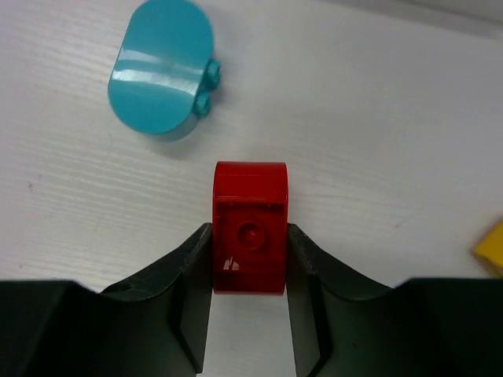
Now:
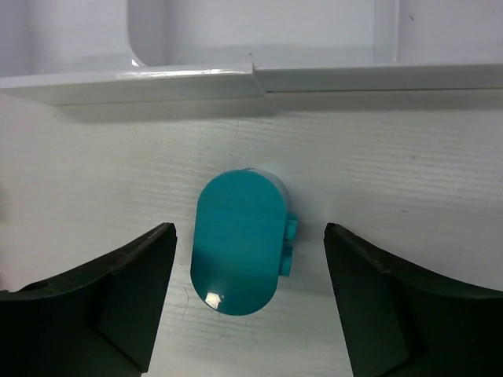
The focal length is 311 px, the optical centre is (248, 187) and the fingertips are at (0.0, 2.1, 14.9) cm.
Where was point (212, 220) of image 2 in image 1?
[142, 36]
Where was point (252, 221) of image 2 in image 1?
[179, 44]
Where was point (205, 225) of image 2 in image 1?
[134, 40]
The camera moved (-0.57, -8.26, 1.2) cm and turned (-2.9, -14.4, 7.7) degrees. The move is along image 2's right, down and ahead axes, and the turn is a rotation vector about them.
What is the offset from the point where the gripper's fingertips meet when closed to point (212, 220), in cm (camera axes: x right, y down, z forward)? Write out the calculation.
Match in image 1: (142, 36)
Lens distortion: small
Corrected for the turn = (142, 36) rotated by (2.9, 14.4, -7.7) degrees = (203, 36)
Disparity in y = 36 - 220 = -184 px
Pixels from centre = 36 - 187 = -151 px
Depth = (focal length * move down - pixels from centre * move ahead) / disparity = (311 * (-8.26) - (-151) * 1.2) / (-184) = (-2568.86 - (-181.2)) / (-184) = -2387.66 / (-184) = 13.0 cm
Right of the camera = (x - centre x) * depth / focal length = (212 - 248) * 13.0 / 311 = -1.5 cm
Down from the camera = (y - centre y) * depth / focal length = (220 - 187) * 13.0 / 311 = 1.4 cm
Offset = (right, down, depth) - fingertips = (-1.5, 1.4, 13.0) - (0.0, 2.1, 14.9) = (-1.5, -0.7, -1.9) cm
Between the fingers? no
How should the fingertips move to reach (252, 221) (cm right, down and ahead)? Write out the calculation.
Match in image 1: (179, 44)
Lens distortion: small
Corrected for the turn = (179, 44) rotated by (2.9, 14.4, -7.7) degrees = (238, 35)
Disparity in y = 35 - 221 = -186 px
Pixels from centre = 35 - 187 = -152 px
Depth = (focal length * move down - pixels from centre * move ahead) / disparity = (311 * (-8.26) - (-152) * 1.2) / (-186) = (-2568.86 - (-182.4)) / (-186) = -2386.46 / (-186) = 12.8 cm
Right of the camera = (x - centre x) * depth / focal length = (252 - 248) * 12.8 / 311 = 0.2 cm
Down from the camera = (y - centre y) * depth / focal length = (221 - 187) * 12.8 / 311 = 1.4 cm
Offset = (right, down, depth) - fingertips = (0.2, 1.4, 12.8) - (0.0, 2.1, 14.9) = (0.2, -0.7, -2.1) cm
Between the fingers? no
